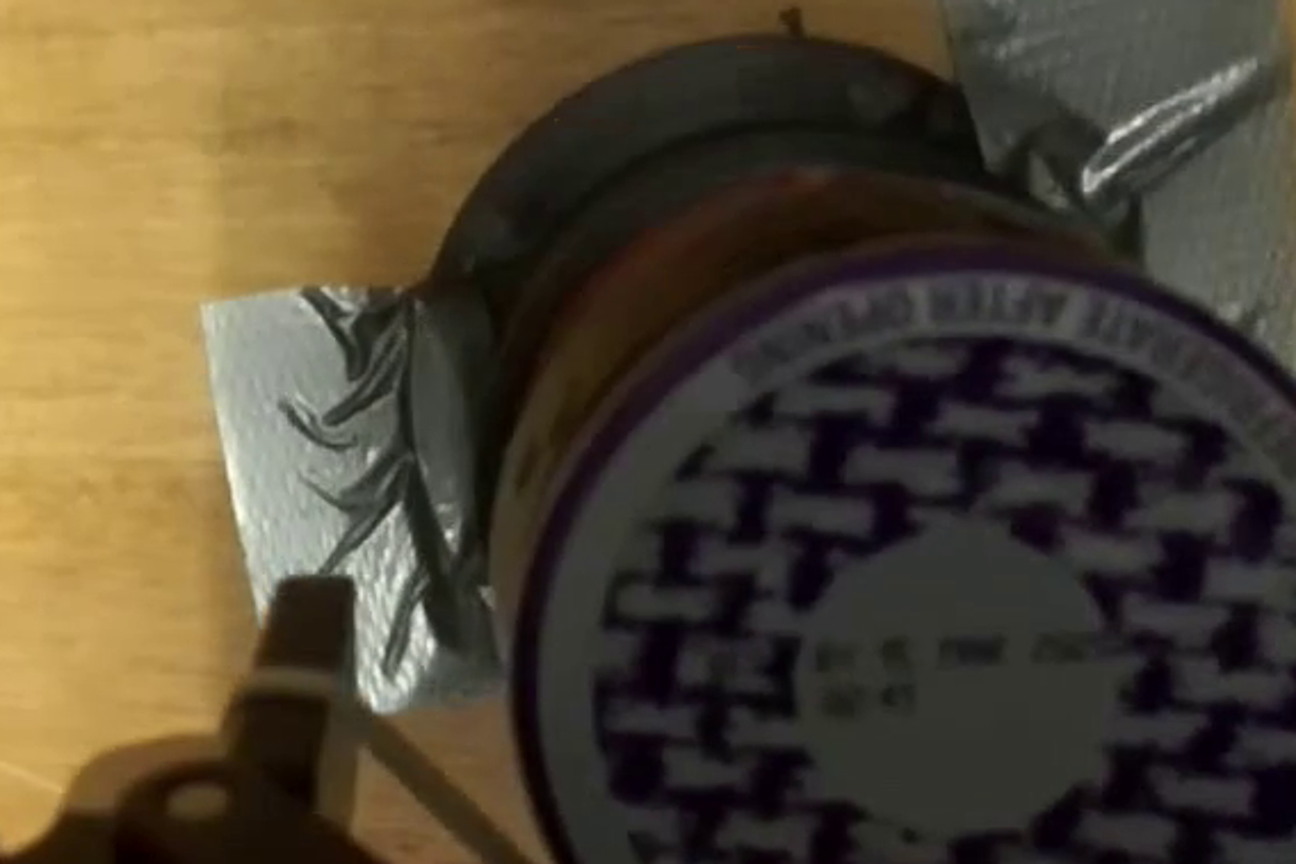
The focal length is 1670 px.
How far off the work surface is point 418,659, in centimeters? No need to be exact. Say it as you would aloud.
zero centimetres
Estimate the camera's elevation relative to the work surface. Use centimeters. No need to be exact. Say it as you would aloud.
twenty-five centimetres
